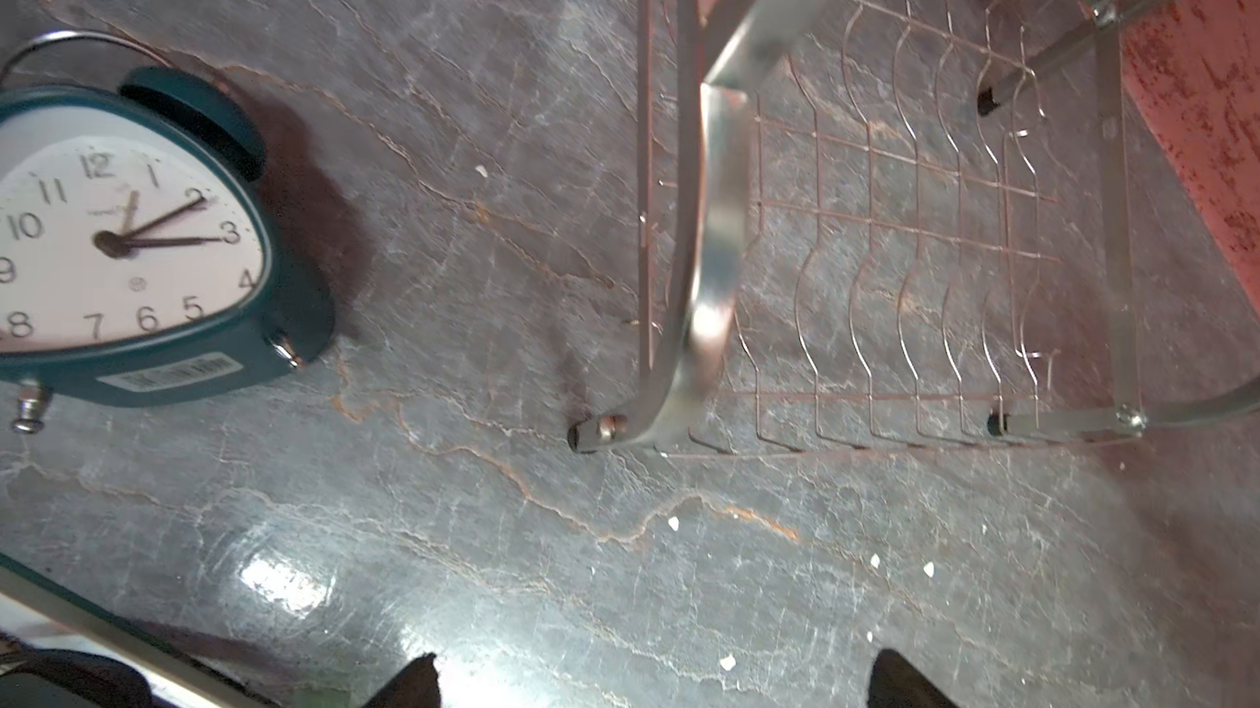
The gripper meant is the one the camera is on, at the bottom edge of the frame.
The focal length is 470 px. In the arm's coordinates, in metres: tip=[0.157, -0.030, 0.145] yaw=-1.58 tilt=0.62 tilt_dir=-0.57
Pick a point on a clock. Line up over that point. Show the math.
Clock: pixel (132, 244)
Spot straight below the gripper: (545, 542)
Error right in the image ~ -0.126 m
Error up in the image ~ 0.099 m
Image right, in the arm's axes = (cos(yaw), sin(yaw)) = (cos(-1.58), sin(-1.58)) = (-0.009, -1.000)
Image up, in the arm's axes = (-sin(yaw), cos(yaw)) = (1.000, -0.009)
Move = error right * image right + error up * image up = -0.126 * (-0.009, -1.000) + 0.099 * (1.000, -0.009) = (0.100, 0.125) m
Goal = tip + move = (0.157, -0.030) + (0.100, 0.125) = (0.257, 0.095) m
Length of the move = sqrt(0.100**2 + 0.125**2) = 0.160 m
Lined up before moving (within 0.02 m)? 0.160 >= 0.02, so no
